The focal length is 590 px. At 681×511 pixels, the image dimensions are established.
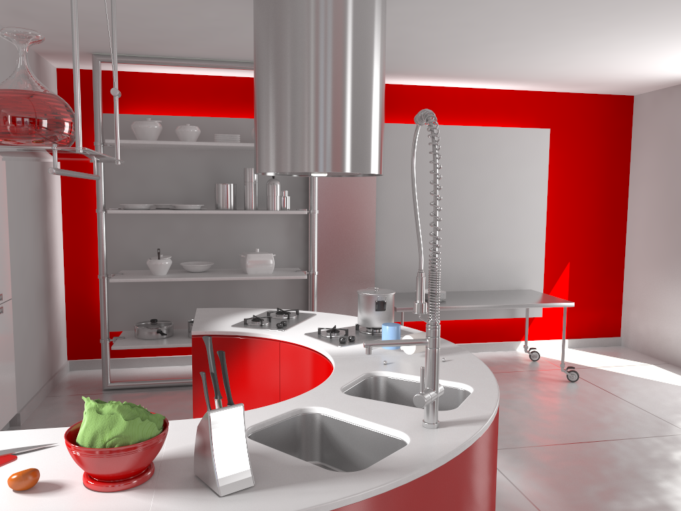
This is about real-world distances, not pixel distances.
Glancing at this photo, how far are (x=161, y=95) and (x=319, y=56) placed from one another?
2.98m

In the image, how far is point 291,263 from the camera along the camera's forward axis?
5201 mm

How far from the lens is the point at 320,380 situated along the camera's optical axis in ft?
8.51

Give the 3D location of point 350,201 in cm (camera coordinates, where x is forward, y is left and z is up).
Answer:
(518, -8, 48)

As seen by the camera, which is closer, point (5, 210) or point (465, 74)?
point (5, 210)

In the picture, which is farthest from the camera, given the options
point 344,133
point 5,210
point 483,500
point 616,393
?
point 616,393

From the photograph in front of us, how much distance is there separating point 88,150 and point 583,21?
3.31m

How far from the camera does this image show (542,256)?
18.6ft

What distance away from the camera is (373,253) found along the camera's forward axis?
17.3 feet

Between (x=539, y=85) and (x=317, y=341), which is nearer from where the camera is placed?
(x=317, y=341)

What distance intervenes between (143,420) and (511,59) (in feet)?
13.4

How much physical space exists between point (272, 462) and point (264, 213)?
10.5ft

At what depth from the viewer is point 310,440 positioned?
1870 mm

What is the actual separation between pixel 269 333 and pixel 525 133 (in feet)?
12.1

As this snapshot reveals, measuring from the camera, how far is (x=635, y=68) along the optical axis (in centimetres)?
477

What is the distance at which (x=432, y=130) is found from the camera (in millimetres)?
1670

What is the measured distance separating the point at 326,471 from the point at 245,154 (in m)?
3.94

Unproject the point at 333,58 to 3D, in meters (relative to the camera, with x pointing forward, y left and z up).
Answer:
(2.60, 0.03, 0.87)

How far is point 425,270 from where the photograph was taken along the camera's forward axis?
545 centimetres

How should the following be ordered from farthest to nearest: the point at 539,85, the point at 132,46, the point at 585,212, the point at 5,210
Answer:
1. the point at 585,212
2. the point at 539,85
3. the point at 132,46
4. the point at 5,210

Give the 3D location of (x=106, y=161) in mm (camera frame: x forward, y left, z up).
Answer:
(1488, 590, 237)

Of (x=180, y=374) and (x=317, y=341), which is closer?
(x=317, y=341)

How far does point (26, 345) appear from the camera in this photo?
13.6ft
